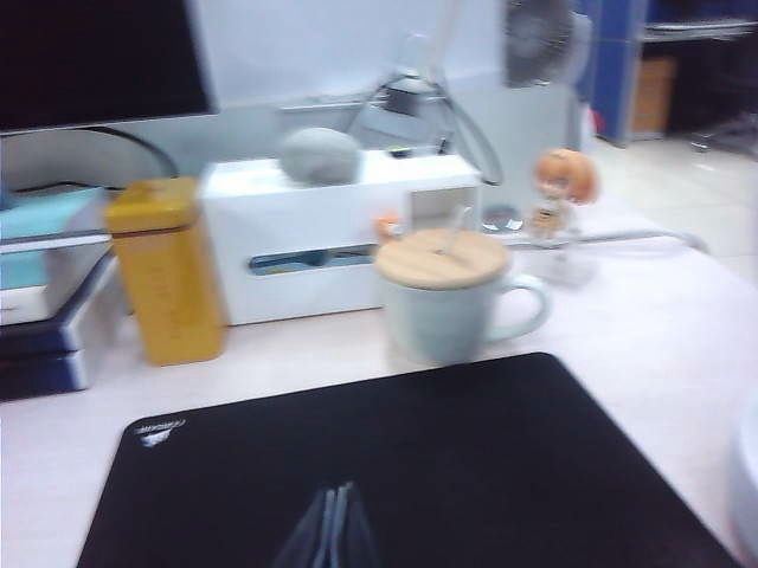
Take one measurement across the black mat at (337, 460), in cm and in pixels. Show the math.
Actual size: about 32.8 cm
Opposite edges: (114, 460), (647, 460)
Size in pixels = 647 - 114 = 533 px
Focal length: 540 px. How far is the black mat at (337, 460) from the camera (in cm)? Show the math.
Distance from the camera = focal length * actual size / size in pixels = 540 * 32.8 / 533 = 33.2 cm
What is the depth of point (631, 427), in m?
0.349
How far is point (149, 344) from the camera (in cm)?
42.9
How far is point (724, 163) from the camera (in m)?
3.204
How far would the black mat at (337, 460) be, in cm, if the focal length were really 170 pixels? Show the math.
Distance from the camera = focal length * actual size / size in pixels = 170 * 32.8 / 533 = 10.5 cm
